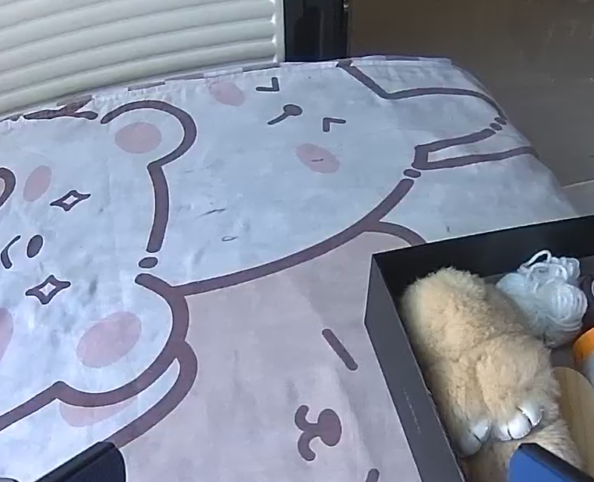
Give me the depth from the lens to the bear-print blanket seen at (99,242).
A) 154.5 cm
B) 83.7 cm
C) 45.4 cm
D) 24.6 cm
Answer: C
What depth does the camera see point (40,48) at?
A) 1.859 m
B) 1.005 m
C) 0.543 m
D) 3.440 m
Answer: C
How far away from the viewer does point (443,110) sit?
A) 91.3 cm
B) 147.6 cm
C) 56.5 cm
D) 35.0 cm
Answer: C
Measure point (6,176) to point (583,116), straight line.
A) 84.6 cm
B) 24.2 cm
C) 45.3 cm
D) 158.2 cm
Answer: A
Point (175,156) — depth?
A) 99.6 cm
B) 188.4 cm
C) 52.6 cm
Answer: C
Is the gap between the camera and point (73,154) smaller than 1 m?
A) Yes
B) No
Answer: A
